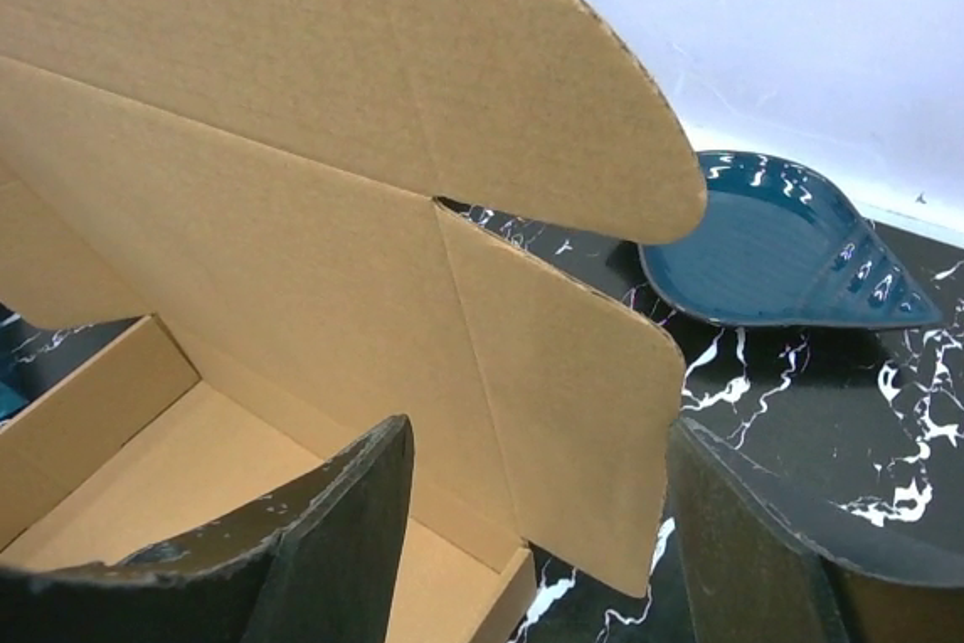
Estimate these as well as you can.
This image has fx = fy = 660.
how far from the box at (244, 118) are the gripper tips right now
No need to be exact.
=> ~100 millimetres
